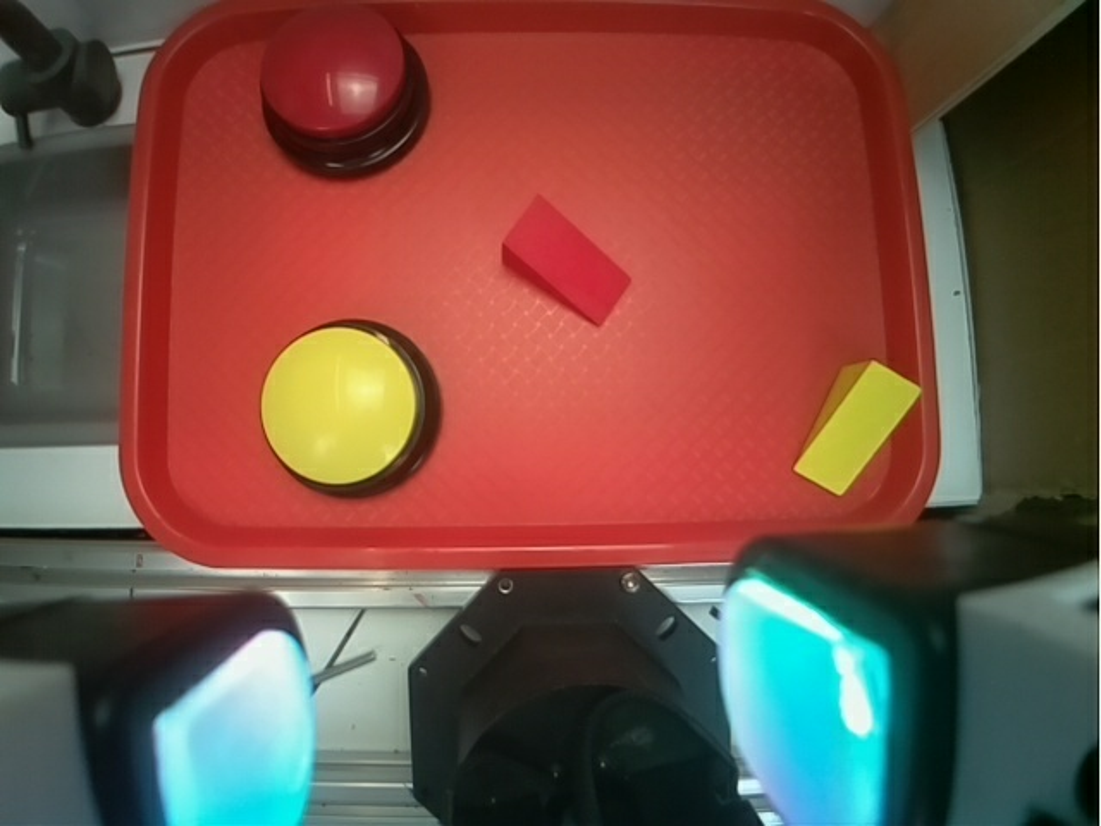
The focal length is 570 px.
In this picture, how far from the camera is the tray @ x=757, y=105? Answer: About 0.294 metres.
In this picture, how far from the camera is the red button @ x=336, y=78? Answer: About 0.255 metres.
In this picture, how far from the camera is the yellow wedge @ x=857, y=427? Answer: About 0.271 metres.
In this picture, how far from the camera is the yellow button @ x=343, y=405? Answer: About 0.251 metres.
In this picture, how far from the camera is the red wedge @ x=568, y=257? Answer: About 0.271 metres.
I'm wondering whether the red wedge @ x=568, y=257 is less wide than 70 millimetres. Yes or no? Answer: yes
